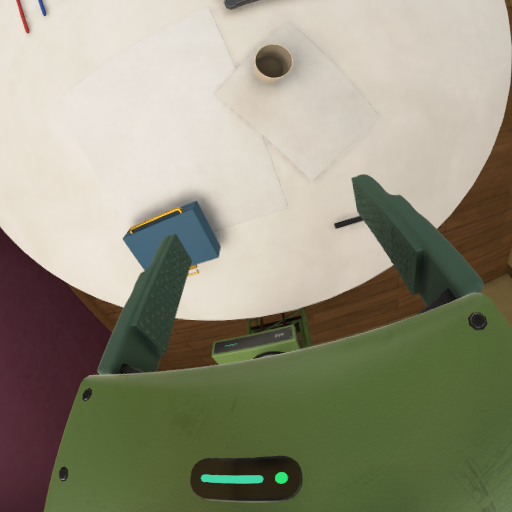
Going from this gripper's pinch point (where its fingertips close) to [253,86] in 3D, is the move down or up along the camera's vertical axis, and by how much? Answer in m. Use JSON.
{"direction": "up", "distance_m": 0.378}

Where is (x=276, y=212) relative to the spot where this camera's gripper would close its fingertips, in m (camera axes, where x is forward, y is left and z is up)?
(0.577, -0.052, 0.103)

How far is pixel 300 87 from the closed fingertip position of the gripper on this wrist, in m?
0.542

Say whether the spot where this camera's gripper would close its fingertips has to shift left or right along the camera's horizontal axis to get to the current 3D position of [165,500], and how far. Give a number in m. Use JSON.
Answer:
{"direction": "left", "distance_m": 0.021}

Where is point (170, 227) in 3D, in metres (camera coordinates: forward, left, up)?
(0.653, 0.225, 0.075)

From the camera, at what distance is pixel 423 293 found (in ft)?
0.263

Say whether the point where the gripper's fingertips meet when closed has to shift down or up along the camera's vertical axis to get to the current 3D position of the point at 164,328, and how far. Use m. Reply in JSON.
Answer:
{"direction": "down", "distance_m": 0.052}

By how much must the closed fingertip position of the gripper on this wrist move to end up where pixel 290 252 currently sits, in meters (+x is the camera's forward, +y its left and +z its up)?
(0.658, -0.102, -0.009)

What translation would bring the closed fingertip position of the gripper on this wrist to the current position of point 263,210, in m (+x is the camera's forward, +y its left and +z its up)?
(0.570, -0.016, 0.107)

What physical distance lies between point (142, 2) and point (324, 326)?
7.721ft

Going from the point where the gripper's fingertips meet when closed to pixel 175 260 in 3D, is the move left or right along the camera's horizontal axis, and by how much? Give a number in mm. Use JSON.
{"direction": "left", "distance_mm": 50}

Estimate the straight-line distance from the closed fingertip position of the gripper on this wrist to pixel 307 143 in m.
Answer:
0.540

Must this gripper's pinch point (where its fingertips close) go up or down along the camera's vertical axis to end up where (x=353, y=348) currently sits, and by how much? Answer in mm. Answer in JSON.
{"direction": "down", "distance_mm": 37}

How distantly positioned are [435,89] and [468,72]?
155 mm

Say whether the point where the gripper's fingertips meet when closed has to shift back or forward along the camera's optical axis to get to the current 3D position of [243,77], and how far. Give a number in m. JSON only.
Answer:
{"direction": "forward", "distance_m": 0.359}

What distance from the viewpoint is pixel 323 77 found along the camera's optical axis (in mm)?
501

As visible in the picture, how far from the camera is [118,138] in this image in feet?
1.897

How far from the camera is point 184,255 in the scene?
152mm

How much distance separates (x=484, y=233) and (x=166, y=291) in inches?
97.71

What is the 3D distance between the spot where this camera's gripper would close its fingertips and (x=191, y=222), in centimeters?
53.3
